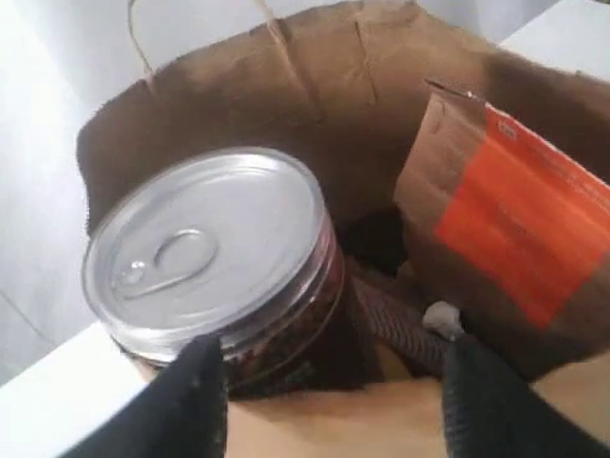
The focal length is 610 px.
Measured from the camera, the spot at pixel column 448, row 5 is 721 millimetres away.
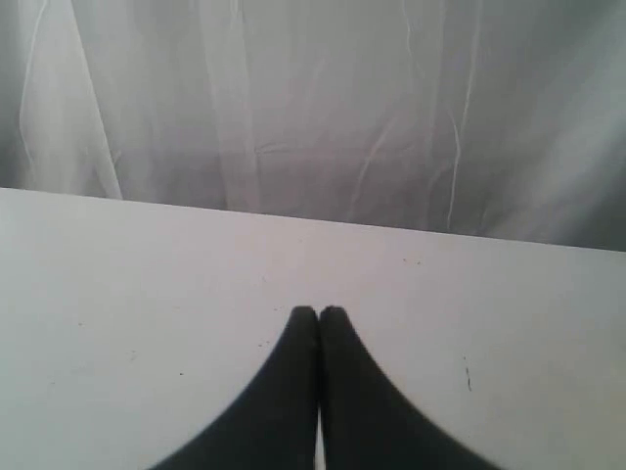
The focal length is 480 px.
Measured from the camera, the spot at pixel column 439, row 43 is 660 millimetres away.
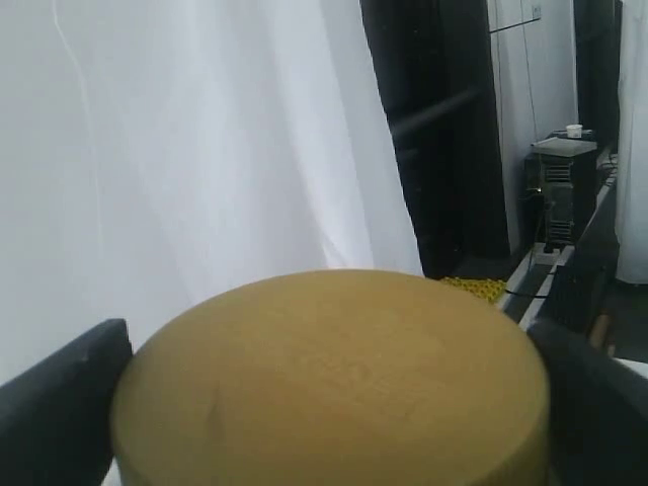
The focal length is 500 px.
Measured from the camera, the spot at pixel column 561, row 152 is 2207 millimetres away.
